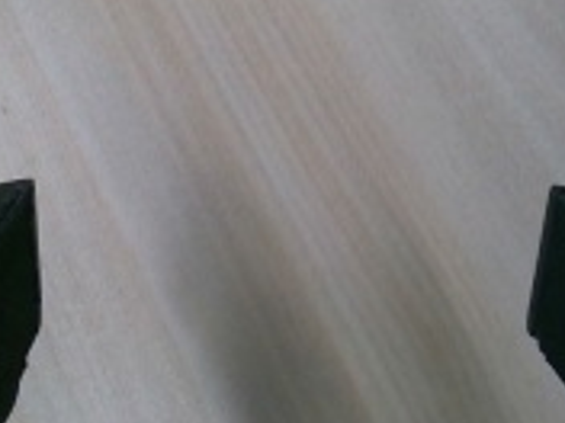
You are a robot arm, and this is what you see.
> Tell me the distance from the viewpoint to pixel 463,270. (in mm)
139
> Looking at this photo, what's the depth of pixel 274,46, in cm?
14.5
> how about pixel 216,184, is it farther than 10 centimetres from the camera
yep
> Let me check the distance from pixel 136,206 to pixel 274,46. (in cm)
4.4
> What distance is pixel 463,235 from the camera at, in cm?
13.9
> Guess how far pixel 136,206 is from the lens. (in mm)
143
